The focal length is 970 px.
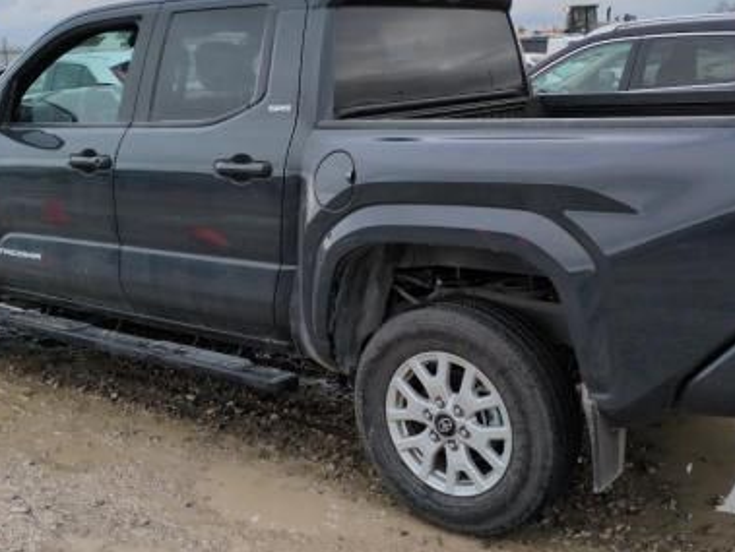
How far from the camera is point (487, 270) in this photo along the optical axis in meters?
3.34

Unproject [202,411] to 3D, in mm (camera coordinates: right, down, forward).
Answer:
(-791, 650, 4672)

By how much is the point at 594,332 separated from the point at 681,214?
461 mm

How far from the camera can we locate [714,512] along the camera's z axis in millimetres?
3565

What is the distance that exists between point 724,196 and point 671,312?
0.38 metres

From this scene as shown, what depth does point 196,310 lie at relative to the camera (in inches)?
160

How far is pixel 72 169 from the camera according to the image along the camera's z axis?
14.4 feet

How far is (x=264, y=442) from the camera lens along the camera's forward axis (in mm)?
4294

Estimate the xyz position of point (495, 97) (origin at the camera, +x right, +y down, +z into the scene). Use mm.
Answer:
(608, -847, 4549)

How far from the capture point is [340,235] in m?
3.41

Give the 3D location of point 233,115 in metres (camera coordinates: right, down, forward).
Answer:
(-0.53, -0.64, 3.83)

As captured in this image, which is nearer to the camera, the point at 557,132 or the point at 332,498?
the point at 557,132

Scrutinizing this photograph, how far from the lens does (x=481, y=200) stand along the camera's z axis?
308cm

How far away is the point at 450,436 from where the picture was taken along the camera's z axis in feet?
11.1

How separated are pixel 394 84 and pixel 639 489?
1.87 m

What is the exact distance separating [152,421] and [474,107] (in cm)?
209

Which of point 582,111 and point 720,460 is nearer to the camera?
point 720,460

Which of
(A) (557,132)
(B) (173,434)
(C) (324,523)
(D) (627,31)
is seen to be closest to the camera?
(A) (557,132)

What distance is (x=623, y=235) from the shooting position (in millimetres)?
2811

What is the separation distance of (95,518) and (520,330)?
1.75 metres

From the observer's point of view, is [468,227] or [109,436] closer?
[468,227]

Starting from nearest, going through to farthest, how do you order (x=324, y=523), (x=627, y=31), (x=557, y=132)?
(x=557, y=132)
(x=324, y=523)
(x=627, y=31)

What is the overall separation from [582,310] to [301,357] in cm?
140
